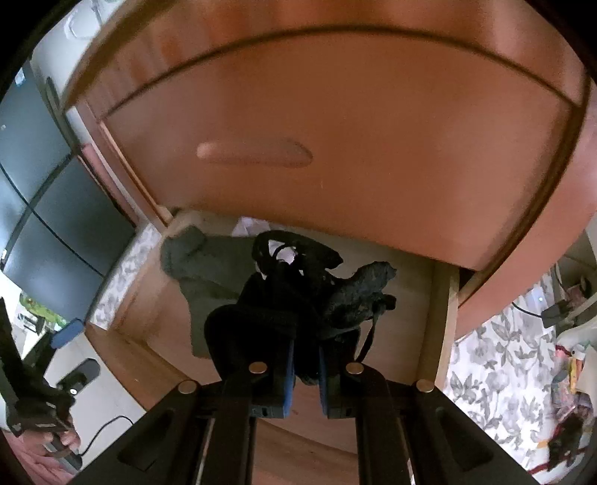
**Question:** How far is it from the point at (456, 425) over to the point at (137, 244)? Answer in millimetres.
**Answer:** approximately 867 millimeters

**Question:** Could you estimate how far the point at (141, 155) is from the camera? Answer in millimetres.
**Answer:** approximately 183 millimeters

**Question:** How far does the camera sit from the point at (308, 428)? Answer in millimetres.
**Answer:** approximately 192 millimeters

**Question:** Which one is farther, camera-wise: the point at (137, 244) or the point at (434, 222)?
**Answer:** the point at (137, 244)

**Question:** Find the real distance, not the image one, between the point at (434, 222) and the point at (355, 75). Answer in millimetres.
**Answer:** approximately 102 millimeters

